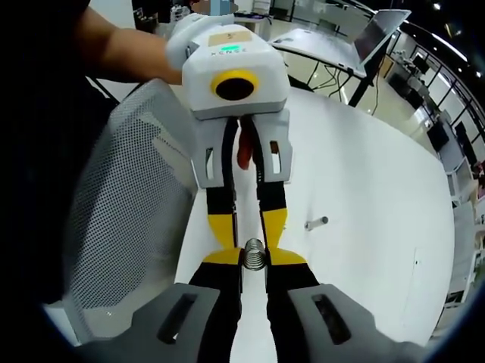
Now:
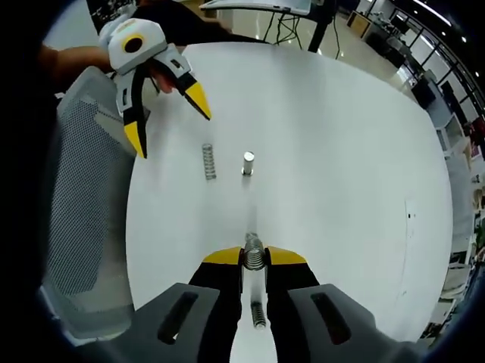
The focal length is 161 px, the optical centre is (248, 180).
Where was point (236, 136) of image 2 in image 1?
[303, 192]
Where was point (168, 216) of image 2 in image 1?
hidden
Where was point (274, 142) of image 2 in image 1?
[331, 201]
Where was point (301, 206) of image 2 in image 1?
[345, 255]
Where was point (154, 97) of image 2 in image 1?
hidden
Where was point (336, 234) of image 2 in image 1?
[365, 276]
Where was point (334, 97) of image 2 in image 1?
[373, 158]
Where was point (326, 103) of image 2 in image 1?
[368, 165]
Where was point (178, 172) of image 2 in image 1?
[250, 219]
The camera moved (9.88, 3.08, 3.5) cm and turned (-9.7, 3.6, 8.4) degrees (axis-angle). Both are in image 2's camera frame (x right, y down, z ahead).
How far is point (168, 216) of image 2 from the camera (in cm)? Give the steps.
Same point in image 1: hidden, so can't triangulate
Depth by eye ≈ 20.7 cm
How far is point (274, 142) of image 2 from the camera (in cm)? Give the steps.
Same point in image 1: (331, 201)
Lens distortion: too large to triangulate
Depth by eye ≈ 24.9 cm
